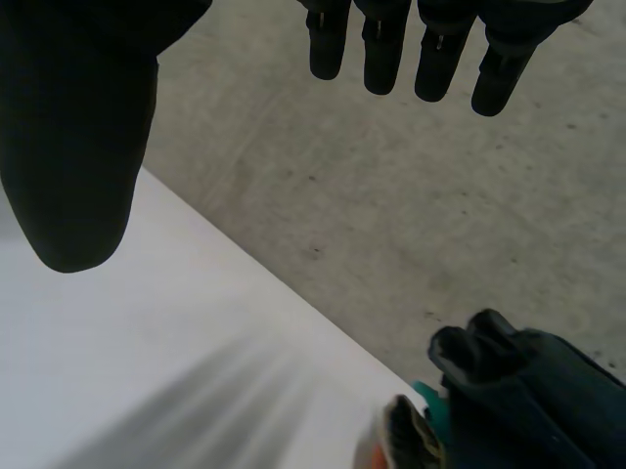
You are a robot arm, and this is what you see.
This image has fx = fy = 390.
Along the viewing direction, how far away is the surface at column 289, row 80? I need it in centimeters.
Close to 63.8cm.
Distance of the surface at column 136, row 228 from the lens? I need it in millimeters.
About 459mm from the camera.
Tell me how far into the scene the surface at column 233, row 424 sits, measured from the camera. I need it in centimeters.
Estimated at 27.9cm.
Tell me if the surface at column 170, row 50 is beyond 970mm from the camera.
No.
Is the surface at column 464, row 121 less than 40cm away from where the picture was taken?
No.
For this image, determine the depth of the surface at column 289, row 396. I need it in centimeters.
Estimated at 35.5cm.
